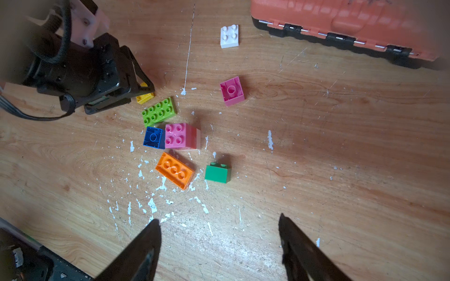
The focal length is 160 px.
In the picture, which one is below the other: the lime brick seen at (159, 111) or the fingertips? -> The fingertips.
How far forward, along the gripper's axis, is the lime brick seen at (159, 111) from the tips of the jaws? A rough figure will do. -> Approx. 22 cm.
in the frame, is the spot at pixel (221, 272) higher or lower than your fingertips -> Lower.
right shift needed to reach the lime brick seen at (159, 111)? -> No.
